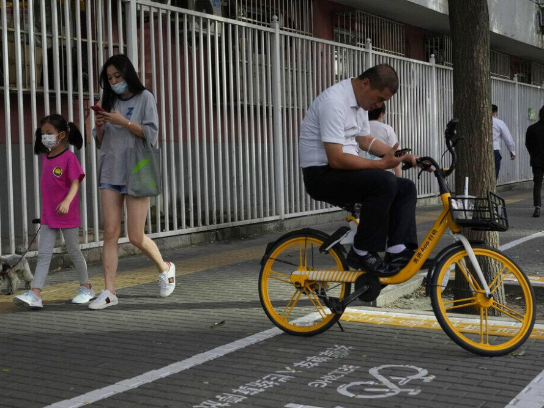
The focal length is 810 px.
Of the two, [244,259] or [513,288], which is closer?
[513,288]

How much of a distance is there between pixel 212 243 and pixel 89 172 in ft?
7.30

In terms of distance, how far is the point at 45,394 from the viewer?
164 inches

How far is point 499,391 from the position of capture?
4.09m

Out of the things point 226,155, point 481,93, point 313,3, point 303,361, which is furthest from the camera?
point 313,3

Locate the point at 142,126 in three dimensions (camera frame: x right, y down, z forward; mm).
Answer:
(-1026, -618, 6398)

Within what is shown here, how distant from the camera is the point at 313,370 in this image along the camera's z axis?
14.9 feet

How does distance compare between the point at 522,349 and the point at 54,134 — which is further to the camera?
the point at 54,134

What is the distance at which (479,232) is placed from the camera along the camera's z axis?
254 inches

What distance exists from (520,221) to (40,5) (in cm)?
848

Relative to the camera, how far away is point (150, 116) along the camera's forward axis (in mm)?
6403

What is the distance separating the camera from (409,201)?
16.4 feet

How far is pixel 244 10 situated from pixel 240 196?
4.88 meters

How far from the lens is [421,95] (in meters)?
17.1

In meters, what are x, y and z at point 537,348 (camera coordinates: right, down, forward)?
(1.62, 0.88, 4.93)

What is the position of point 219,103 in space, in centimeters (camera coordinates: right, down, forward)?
(-72, -137, 1100)

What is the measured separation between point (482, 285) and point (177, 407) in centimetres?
200

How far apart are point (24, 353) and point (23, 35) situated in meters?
5.51

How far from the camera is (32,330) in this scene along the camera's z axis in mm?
5670

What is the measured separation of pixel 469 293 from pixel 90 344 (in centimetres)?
245

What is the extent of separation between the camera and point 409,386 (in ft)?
13.8

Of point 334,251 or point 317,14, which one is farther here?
point 317,14

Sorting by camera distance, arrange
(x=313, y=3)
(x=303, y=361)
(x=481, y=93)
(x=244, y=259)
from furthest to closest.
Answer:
1. (x=313, y=3)
2. (x=244, y=259)
3. (x=481, y=93)
4. (x=303, y=361)
